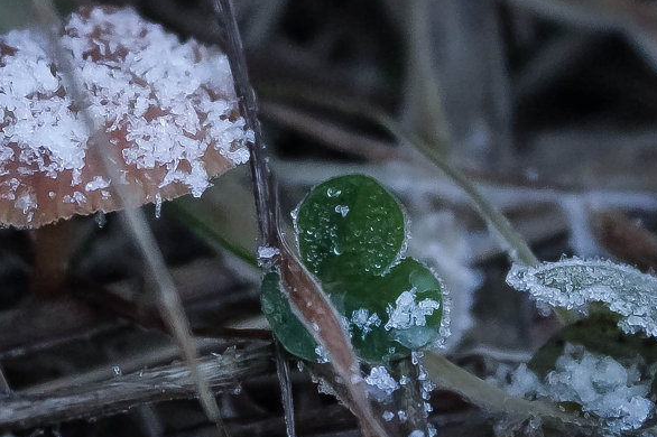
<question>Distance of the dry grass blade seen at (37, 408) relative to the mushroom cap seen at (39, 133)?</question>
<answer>Approximately 0.017 meters</answer>
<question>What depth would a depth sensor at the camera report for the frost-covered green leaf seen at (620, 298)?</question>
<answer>Approximately 0.078 meters</answer>
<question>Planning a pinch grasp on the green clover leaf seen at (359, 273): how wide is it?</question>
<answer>Approximately 0.012 meters</answer>
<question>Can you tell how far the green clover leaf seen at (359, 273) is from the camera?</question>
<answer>Approximately 0.080 meters</answer>
